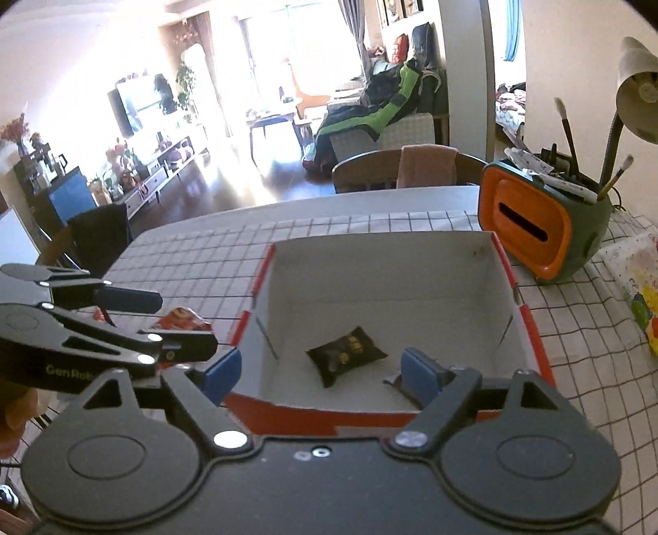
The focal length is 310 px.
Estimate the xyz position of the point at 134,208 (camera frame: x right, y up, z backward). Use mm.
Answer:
(-1864, 716, -2540)

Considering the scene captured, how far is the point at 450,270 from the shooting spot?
362 mm

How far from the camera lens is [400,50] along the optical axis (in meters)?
2.26

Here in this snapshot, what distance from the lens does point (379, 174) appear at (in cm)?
79.8

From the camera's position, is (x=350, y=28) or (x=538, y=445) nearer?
(x=538, y=445)

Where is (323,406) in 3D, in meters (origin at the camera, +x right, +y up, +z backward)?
(0.000, -0.135, -0.311)

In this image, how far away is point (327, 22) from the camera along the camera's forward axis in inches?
126.91

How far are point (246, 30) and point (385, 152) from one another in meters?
4.36

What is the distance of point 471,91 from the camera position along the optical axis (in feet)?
5.22

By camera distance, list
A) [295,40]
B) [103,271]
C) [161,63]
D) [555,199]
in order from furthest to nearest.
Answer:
[295,40] > [161,63] > [103,271] > [555,199]

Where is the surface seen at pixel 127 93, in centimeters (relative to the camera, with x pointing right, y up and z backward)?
(-228.0, 217.3, -249.5)

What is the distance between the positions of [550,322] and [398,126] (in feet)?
5.56

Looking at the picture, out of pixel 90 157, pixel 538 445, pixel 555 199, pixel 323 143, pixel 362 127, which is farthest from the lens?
pixel 90 157

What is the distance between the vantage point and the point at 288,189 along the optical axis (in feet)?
8.59

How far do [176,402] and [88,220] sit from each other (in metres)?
1.39

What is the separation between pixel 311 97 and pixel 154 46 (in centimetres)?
248.9

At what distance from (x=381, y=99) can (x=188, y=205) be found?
2.15m

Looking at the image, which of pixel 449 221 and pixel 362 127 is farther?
pixel 362 127

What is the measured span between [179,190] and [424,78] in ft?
9.52

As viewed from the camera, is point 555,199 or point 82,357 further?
point 555,199

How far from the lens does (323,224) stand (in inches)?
23.12

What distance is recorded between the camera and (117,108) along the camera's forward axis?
7.970ft

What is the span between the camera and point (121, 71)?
2.34m
